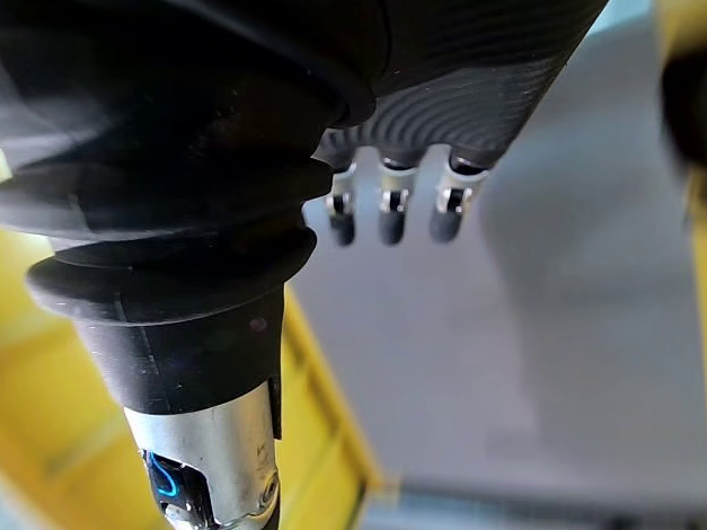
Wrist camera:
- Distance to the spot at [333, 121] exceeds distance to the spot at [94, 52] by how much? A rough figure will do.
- Around 3 cm.
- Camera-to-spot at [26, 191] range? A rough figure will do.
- Around 5 cm.
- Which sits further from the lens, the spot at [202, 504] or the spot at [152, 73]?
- The spot at [202, 504].
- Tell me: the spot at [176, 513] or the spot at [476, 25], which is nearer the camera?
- The spot at [476, 25].
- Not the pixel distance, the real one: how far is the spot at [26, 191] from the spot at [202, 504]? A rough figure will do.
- Around 8 cm.
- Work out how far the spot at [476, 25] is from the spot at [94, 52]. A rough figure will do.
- Around 6 cm.
